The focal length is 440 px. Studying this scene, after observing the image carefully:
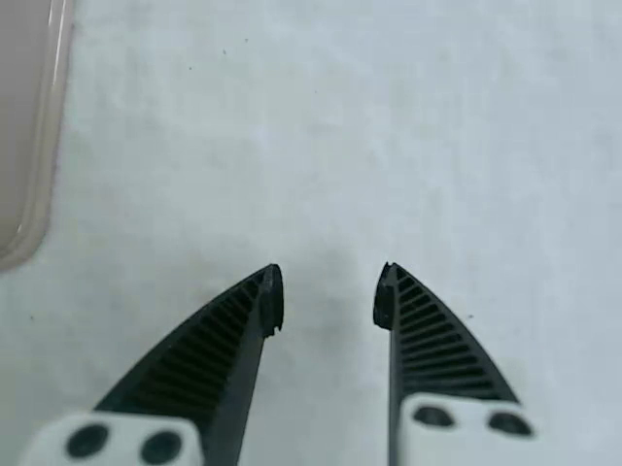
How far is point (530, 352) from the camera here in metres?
0.22

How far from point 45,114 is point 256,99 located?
92 mm

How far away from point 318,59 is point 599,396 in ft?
0.73

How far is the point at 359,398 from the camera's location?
0.21 metres

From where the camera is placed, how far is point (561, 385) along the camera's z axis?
22.2 centimetres

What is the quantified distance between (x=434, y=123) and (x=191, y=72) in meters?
0.12

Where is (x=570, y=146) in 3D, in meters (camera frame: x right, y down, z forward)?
(0.132, -0.046, 0.234)

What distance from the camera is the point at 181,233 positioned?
206 millimetres

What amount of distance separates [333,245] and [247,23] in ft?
0.38

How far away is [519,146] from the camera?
0.23m

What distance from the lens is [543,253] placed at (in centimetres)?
22.7

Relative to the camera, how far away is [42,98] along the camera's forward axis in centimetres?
18.6

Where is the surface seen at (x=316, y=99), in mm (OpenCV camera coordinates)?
(-3, -67, 219)

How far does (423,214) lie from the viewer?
222mm

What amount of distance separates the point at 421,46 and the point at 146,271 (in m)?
0.18

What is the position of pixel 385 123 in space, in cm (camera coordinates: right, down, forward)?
(3.2, -5.6, 22.4)

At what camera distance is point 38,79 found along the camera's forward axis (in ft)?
0.60

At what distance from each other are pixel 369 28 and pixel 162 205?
0.447ft
